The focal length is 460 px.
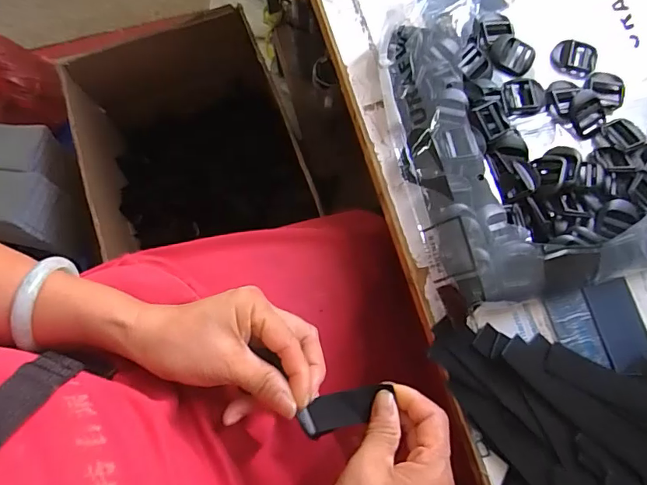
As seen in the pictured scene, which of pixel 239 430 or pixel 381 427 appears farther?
pixel 239 430

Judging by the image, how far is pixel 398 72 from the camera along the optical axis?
1.251 feet

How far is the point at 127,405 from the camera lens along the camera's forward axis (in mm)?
277

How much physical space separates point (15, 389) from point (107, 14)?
1.386 meters

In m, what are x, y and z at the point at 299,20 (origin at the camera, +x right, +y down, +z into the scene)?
(-0.049, -0.442, 0.906)

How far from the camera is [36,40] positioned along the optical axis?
1.326m

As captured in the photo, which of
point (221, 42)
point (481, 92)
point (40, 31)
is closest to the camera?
point (481, 92)

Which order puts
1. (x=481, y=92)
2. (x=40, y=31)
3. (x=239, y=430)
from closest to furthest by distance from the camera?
(x=239, y=430), (x=481, y=92), (x=40, y=31)

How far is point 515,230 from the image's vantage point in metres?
0.350

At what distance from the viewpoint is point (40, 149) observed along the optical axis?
0.855 metres

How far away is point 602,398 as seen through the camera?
1.055 ft

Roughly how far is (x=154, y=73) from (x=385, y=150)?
72.0 cm

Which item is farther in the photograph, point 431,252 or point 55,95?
point 55,95

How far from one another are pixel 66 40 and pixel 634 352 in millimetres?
1545

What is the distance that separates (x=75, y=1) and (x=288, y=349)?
149.4 centimetres

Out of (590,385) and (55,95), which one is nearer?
(590,385)

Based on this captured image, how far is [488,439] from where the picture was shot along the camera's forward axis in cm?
32.6

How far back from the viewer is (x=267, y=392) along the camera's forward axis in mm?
300

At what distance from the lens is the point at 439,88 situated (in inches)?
14.93

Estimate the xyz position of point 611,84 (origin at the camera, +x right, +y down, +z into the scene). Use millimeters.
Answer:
(256, -140, 404)

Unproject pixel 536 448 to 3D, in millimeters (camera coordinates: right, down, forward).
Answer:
(149, 143, 317)

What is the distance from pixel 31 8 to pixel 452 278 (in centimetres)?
156.4

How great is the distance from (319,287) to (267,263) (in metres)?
0.053
